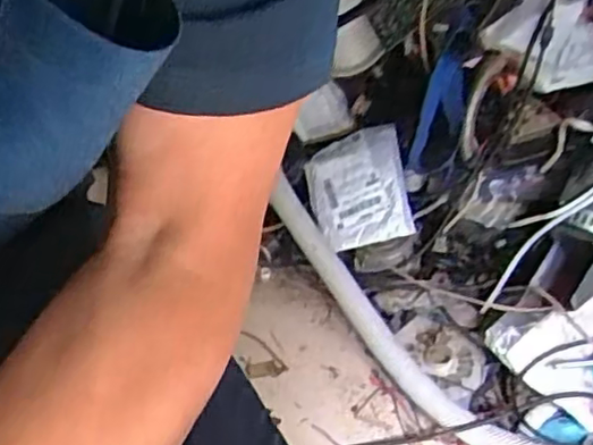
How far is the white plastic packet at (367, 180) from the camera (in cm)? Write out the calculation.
Opposite edges: (346, 136), (368, 246)
Real span ≈ 14.6 cm
Span in the image = sqrt((368 - 346)^2 + (246 - 136)^2) = 112 px
Focal length ≈ 730 px
Depth = focal length * real span / span in the image = 730 * 14.6 / 112 = 95.2 cm
